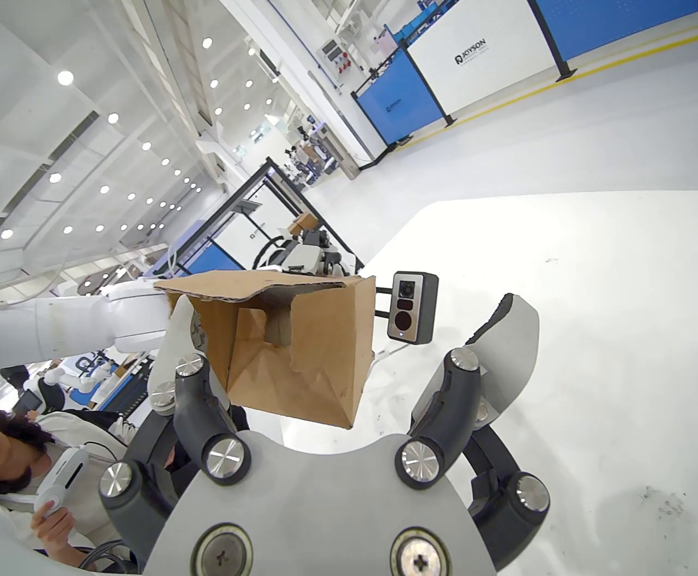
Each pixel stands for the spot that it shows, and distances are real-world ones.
| dist the spot at pixel [212, 184] to the spot at pixel [248, 395] | 246.5 in. |
| the spot at pixel [233, 157] depth beyond the spot at pixel [170, 399] | 201.7 in. |
| sensor-to-spot at pixel [212, 184] distance | 216.4 in. |
| the spot at pixel [80, 86] depth from viewpoint | 114.2 in. |
| larger camera distance the spot at pixel [248, 395] or the spot at pixel [257, 446] | The spot at pixel [248, 395]. |
| depth to the spot at pixel [158, 447] | 2.9 in. |
| spatial distance the spot at pixel [233, 157] to the spot at pixel [80, 86] | 99.5 in. |
